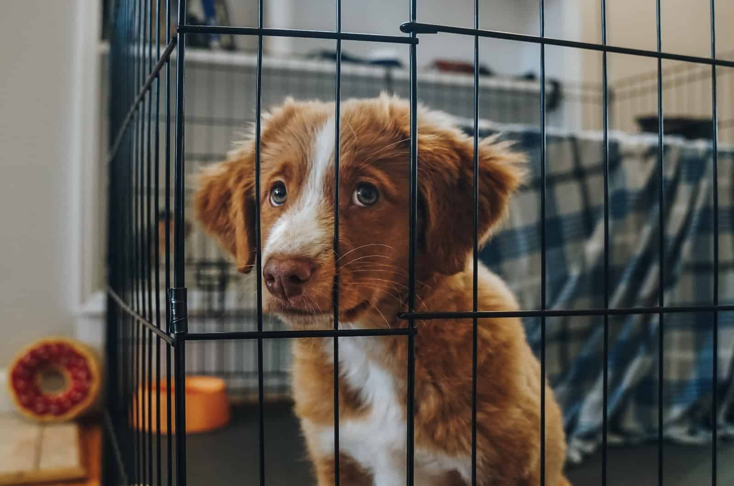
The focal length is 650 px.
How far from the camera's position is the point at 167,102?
0.73 meters

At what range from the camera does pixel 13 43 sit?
216cm

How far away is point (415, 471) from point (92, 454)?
1.30 metres

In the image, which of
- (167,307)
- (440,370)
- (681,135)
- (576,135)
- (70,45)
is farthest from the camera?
(681,135)

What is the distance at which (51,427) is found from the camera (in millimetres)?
1987

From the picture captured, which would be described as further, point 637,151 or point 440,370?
point 637,151

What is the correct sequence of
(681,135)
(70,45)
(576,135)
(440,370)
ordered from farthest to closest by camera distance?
(681,135)
(70,45)
(576,135)
(440,370)

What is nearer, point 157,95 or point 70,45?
point 157,95

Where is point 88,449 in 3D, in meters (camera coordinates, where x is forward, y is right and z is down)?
(1.87, -0.80, 0.59)

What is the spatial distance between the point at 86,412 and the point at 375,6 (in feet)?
6.64

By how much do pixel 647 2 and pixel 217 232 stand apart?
3053mm

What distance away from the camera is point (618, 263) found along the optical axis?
189 centimetres

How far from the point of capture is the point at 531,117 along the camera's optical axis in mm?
2977

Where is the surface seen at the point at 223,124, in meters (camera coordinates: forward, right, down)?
(2.44, -0.54, -0.45)

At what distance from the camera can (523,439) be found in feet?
2.86

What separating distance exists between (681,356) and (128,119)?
1.63 metres

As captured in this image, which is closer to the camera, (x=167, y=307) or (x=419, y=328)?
(x=167, y=307)

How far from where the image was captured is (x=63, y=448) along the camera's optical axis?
1.76m

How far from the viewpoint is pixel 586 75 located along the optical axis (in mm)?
2998

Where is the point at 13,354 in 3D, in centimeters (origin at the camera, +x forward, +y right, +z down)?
(220, -119, 38)

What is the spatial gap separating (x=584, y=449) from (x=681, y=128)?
1627mm

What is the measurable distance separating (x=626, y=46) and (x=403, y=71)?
1.29 m

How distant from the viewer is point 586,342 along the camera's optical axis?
6.03ft
